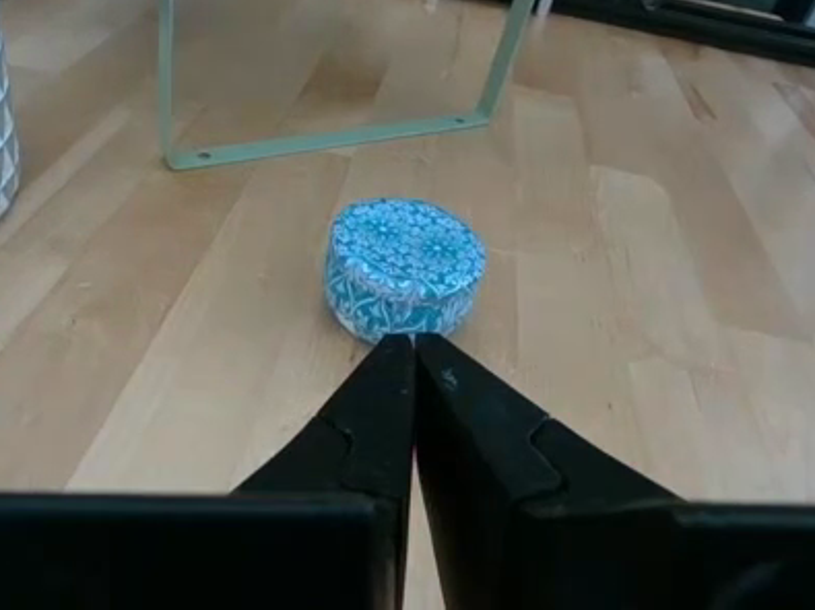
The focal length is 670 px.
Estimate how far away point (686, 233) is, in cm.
37.1
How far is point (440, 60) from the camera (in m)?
0.516
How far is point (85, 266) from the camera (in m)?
0.278
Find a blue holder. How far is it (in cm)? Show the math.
Pixel: (401, 270)
Edge pixels: (324, 270), (483, 270)
Apparent span = 483 - 324 = 159 px
True span ≈ 6.1 cm
Depth = focal length · true span / apparent span = 670 · 6.1 / 159 = 25.7 cm
